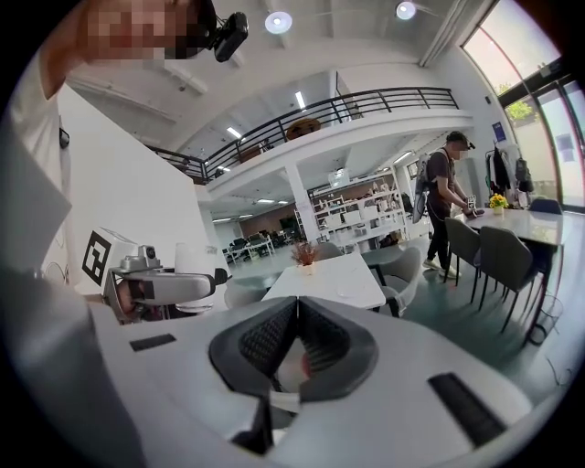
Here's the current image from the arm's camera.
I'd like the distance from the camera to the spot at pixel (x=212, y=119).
3.15m
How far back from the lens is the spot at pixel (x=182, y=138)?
3.35m
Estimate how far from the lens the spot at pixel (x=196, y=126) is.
3.17m
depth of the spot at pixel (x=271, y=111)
3.80m
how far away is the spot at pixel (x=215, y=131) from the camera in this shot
3.86m
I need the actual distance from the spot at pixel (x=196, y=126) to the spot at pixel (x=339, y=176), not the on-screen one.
4.58m
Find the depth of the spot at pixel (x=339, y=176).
2.82m
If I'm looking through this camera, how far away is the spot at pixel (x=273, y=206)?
6.02m
